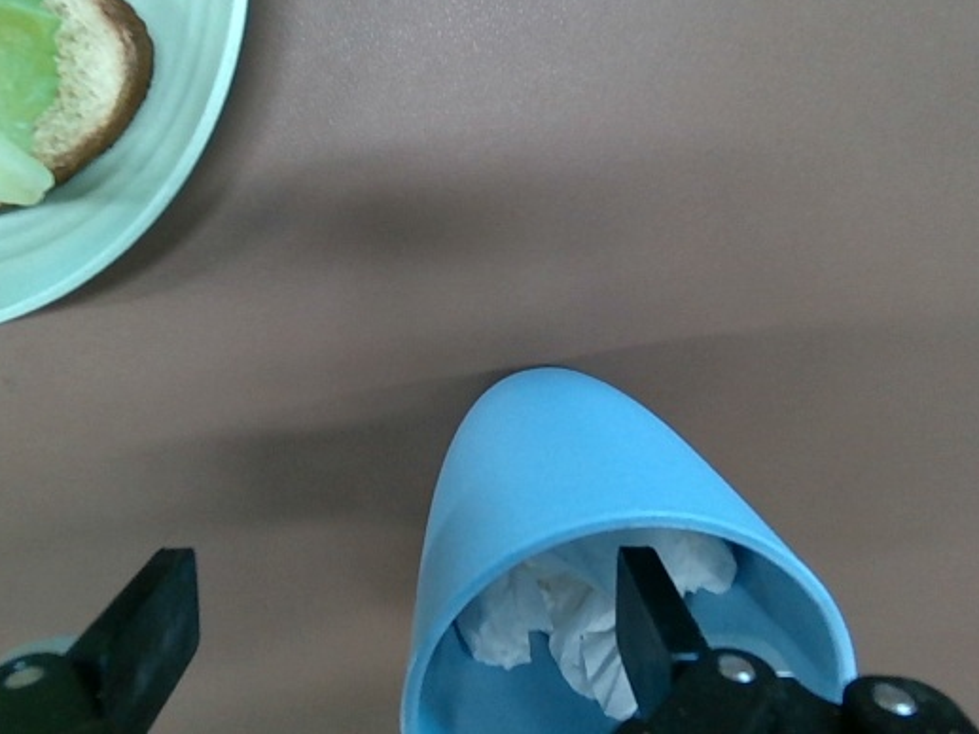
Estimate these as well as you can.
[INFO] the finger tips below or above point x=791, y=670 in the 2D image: above
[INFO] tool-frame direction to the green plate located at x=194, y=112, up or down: up
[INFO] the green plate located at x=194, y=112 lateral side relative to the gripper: left
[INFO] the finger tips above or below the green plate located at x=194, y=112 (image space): below
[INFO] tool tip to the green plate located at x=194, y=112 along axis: 0.8 in
